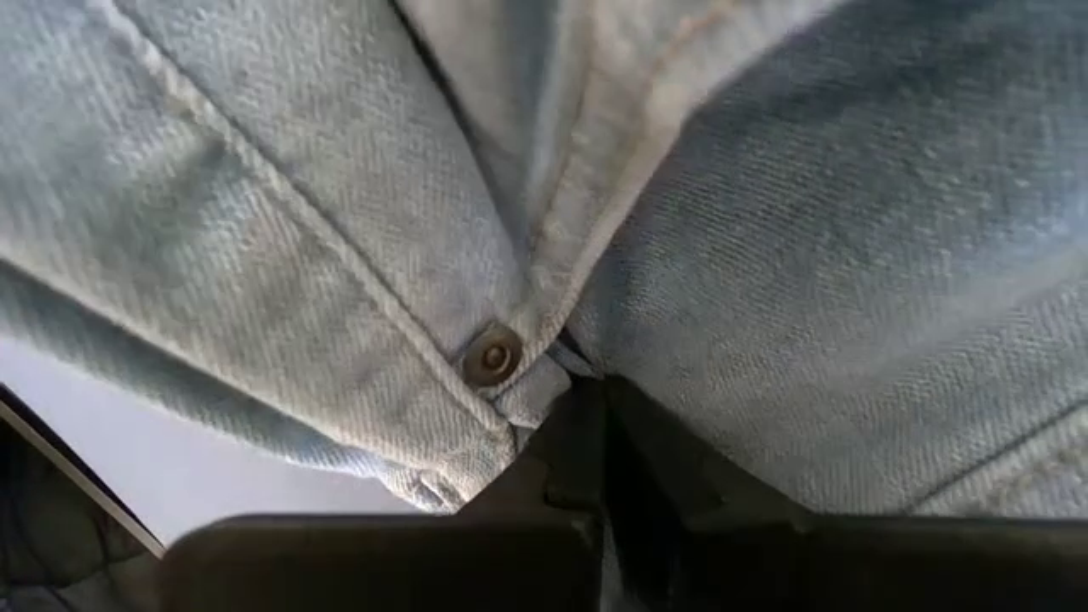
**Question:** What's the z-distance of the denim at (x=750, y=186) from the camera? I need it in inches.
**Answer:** The camera is 3.3 inches from the denim at (x=750, y=186).

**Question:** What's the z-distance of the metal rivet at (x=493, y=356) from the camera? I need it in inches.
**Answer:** The camera is 3.9 inches from the metal rivet at (x=493, y=356).

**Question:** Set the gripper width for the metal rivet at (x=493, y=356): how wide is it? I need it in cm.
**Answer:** Close to 1.3 centimetres.

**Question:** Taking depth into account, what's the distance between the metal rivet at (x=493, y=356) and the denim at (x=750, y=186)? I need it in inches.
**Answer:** Roughly 2.0 inches.

